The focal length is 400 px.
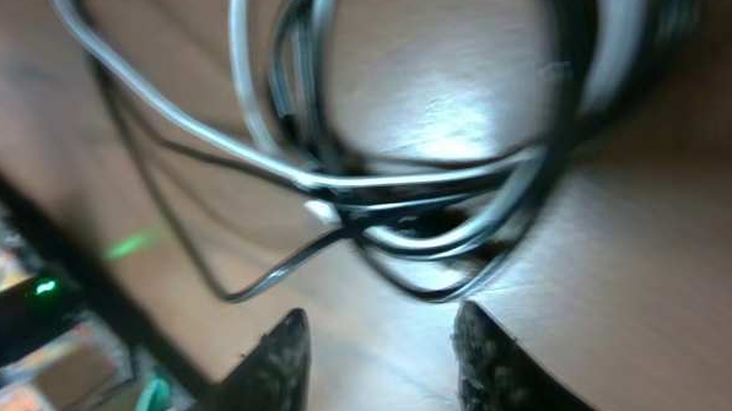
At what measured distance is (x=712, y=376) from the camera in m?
0.111

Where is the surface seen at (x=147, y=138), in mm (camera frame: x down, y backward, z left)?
(-39, -229, 125)

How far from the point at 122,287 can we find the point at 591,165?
0.400 m

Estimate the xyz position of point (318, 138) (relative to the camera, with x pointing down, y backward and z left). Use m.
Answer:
(-0.026, -0.154, 0.018)

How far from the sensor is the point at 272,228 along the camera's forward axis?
0.199 metres

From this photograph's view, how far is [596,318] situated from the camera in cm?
12.3

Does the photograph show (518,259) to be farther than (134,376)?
No

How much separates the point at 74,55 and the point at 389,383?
0.852 ft

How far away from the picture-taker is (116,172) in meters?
0.274

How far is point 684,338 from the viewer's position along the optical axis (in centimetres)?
11.0

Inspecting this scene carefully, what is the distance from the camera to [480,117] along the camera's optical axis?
4.57 inches

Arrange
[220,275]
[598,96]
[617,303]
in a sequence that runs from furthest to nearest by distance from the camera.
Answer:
[220,275], [617,303], [598,96]

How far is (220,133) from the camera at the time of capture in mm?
189

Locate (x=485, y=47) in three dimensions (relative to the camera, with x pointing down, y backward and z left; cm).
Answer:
(-4.3, -10.7, -3.3)

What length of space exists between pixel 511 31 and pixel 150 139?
0.671 ft

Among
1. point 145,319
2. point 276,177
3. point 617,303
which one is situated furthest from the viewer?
point 145,319

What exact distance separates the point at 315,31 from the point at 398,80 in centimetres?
3.5

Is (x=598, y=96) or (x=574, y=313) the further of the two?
(x=574, y=313)

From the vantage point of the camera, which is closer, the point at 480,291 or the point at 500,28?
the point at 500,28

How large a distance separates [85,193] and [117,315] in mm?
118

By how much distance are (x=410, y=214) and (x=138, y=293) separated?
1.024 feet

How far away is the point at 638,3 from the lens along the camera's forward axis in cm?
8.5

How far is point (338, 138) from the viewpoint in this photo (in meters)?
0.150
